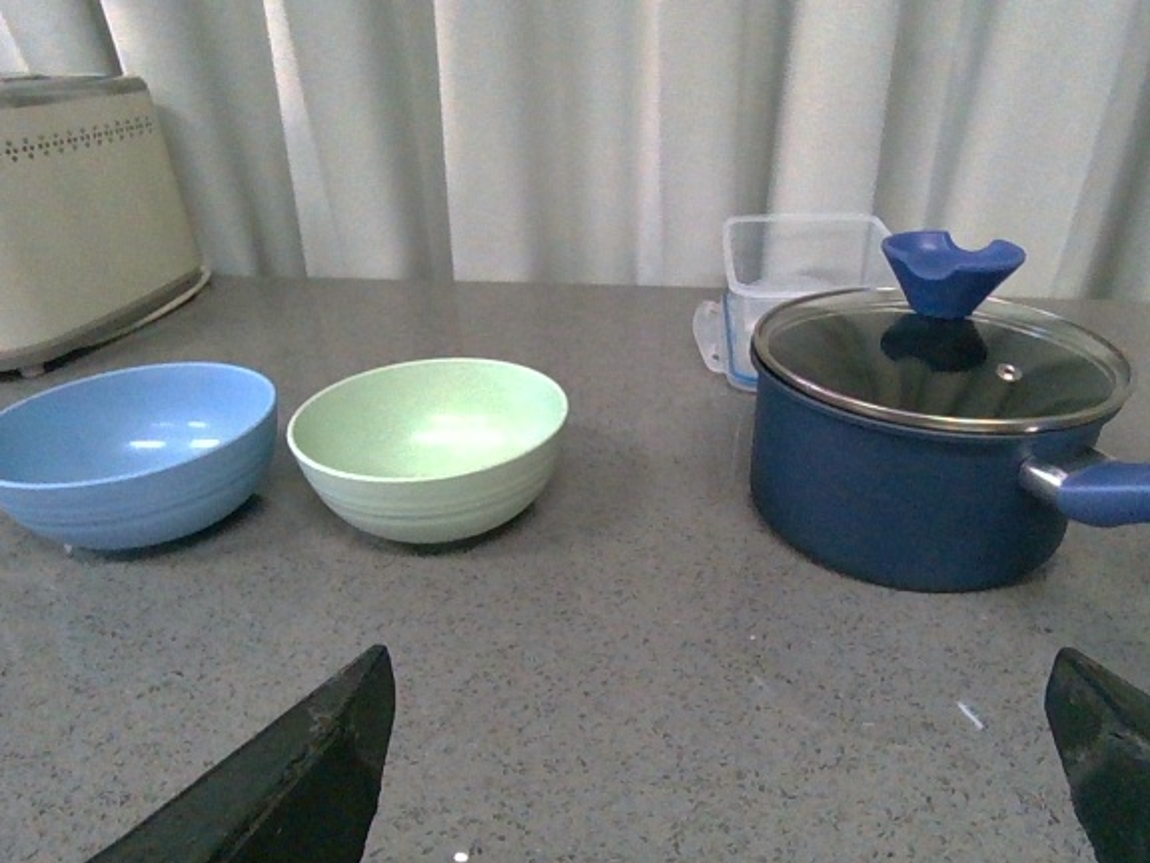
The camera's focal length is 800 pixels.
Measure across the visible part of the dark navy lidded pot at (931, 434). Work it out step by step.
True size ≈ 14.7 cm
Opposite edges: (1014, 246), (1014, 580)
Apparent size = 580 − 246 = 334 px
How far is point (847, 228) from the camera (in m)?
0.704
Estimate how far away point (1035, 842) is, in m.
0.251
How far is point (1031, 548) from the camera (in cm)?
34.9
